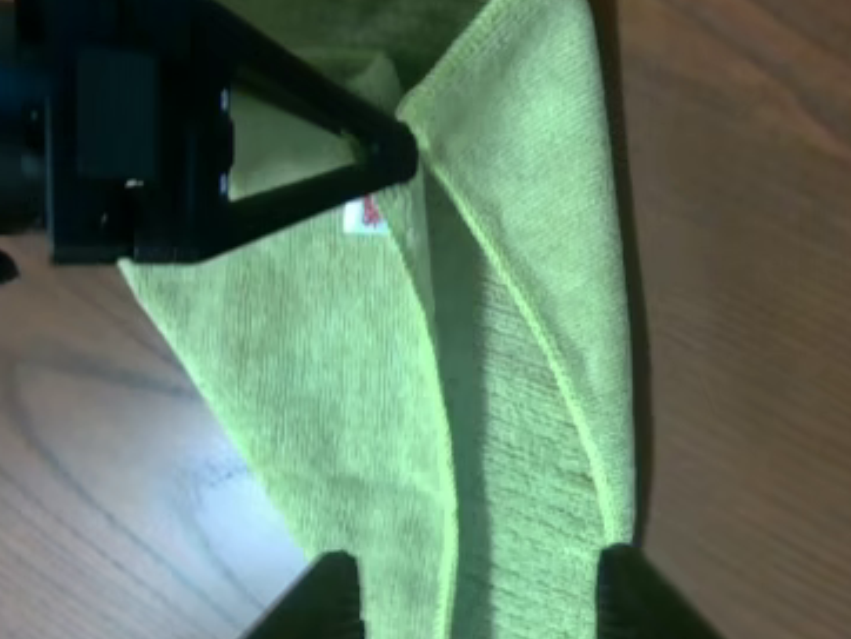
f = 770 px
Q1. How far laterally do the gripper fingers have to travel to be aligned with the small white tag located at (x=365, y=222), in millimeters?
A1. Taken left-right from the claw, the small white tag located at (x=365, y=222) is located 36 millimeters left.

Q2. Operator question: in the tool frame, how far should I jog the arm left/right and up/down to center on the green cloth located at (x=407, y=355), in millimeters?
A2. To center the green cloth located at (x=407, y=355) on the tool axis, the gripper moves 22 millimeters left and 51 millimeters down.

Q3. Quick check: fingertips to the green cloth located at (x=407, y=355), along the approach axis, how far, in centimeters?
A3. The approach-axis offset between the TCP and the green cloth located at (x=407, y=355) is 17.2 centimeters.

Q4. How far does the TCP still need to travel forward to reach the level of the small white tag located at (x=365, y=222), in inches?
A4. The forward distance from the fingertips along the approach axis to the small white tag located at (x=365, y=222) is 7.3 inches.

